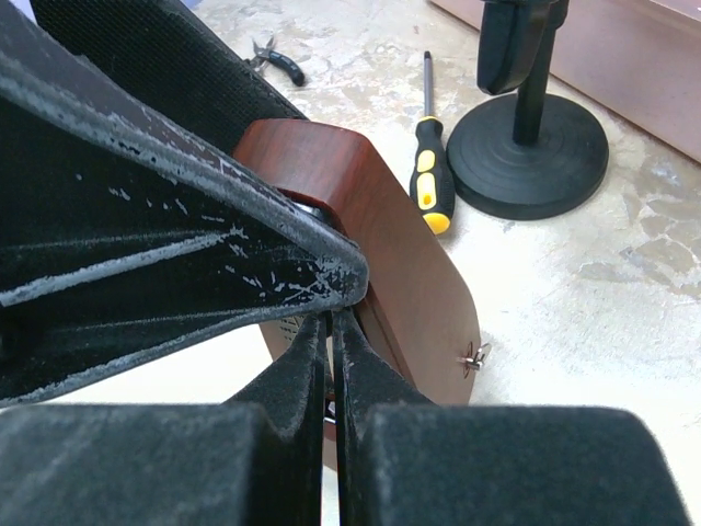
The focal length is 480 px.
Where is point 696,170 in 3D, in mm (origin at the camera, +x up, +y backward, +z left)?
(60, -315, -225)

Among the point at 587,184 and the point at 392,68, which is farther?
the point at 392,68

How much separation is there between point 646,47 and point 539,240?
0.126 meters

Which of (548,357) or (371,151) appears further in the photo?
(548,357)

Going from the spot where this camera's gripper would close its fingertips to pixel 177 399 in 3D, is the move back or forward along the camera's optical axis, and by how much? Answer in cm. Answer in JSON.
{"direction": "forward", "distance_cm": 16.2}

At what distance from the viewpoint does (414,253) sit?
15.5cm

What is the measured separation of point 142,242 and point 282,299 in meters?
0.032

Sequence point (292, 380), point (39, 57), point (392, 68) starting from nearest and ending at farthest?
point (39, 57) < point (292, 380) < point (392, 68)

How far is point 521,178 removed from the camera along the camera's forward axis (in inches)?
12.59

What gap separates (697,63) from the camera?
0.261m

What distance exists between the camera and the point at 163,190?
0.271ft

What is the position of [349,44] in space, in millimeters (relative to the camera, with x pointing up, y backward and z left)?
(212, -463, 1)

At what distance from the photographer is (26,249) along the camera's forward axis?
0.270 feet

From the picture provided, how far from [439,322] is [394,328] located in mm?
43

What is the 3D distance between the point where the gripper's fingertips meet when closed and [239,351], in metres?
0.189

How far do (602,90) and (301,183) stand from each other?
0.312 m

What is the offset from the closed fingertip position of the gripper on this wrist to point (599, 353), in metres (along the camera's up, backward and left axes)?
(-0.033, -0.121, -0.147)

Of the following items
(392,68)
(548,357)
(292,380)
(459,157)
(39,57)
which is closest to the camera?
(39,57)

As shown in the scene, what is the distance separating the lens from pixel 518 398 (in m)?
0.268

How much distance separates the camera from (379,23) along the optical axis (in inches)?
18.48

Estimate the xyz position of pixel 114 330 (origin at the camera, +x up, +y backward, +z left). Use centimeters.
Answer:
(-1.4, -9.7, 4.9)

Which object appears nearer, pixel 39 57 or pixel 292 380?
pixel 39 57

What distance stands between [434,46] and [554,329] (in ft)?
0.925

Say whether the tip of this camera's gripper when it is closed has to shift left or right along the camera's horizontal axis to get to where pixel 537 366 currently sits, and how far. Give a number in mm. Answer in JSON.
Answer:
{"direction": "right", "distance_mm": 113}

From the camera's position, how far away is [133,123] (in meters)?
0.072

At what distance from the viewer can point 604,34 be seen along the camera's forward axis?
30.3 centimetres

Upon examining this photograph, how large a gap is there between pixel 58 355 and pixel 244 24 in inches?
20.30
